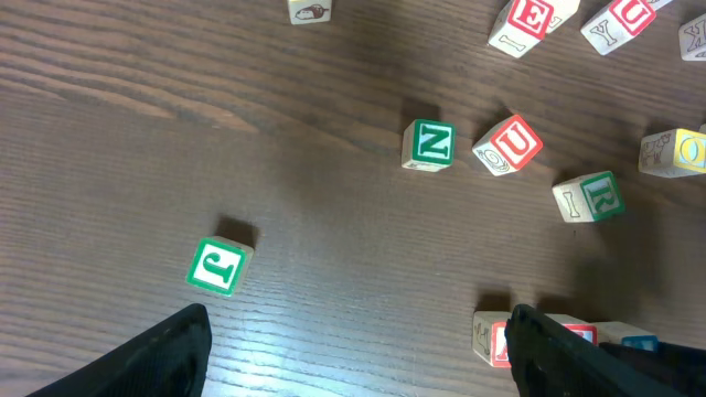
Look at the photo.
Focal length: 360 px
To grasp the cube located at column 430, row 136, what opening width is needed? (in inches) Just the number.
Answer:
1.4
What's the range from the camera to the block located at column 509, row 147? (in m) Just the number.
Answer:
0.250
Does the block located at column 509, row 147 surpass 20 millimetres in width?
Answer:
yes
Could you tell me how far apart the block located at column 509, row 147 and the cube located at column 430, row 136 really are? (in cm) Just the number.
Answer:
5.7
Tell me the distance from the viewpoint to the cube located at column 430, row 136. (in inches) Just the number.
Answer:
9.6
